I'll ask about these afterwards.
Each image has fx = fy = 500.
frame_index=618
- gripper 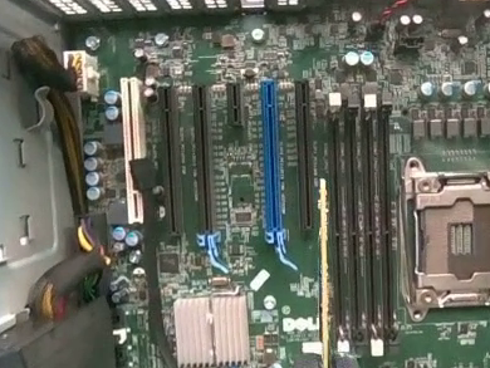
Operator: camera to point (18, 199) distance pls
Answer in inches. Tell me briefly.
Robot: Looks like 10 in.
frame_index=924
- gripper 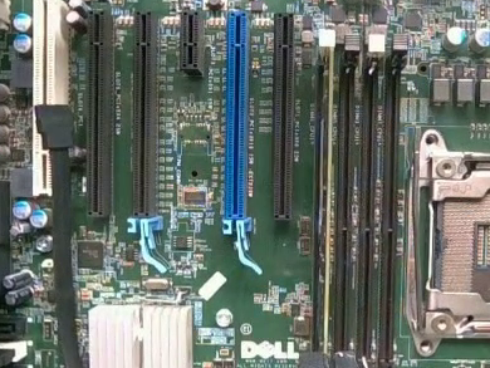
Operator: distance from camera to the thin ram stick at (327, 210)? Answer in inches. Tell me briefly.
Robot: That's 9 in.
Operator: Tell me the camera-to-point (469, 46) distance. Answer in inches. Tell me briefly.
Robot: Its depth is about 9 in.
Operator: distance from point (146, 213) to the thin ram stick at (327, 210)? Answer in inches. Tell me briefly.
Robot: I get 3 in.
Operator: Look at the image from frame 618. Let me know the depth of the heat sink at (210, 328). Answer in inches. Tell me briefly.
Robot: I'd estimate 12 in.
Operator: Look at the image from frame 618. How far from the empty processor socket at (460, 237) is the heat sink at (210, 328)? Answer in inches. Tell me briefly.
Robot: 7 in
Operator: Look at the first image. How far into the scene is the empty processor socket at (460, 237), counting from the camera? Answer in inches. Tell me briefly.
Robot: Approximately 12 in.
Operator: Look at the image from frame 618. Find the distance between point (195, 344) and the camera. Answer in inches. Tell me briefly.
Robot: It's about 12 in away.
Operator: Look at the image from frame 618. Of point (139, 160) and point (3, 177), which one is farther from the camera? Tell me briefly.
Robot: Point (139, 160), by depth.
